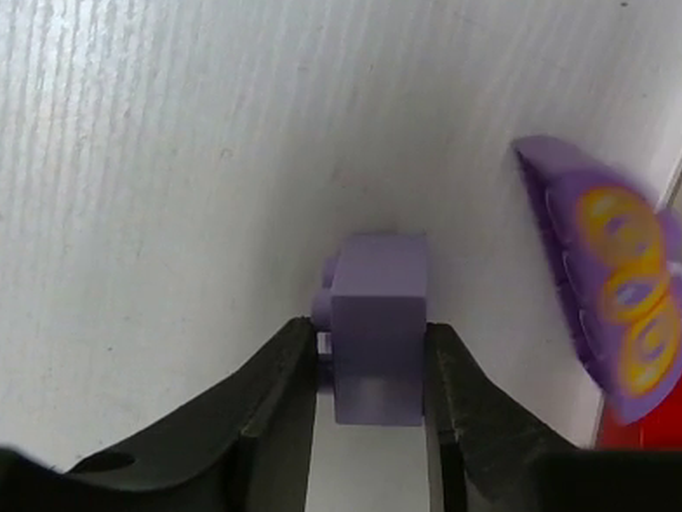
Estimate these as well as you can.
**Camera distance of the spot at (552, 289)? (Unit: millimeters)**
173

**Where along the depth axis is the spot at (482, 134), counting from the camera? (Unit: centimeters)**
15.8

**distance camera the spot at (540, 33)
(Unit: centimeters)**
15.1

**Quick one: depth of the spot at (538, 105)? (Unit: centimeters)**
15.7

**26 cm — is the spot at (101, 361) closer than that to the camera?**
Yes.

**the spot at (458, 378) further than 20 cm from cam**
No.

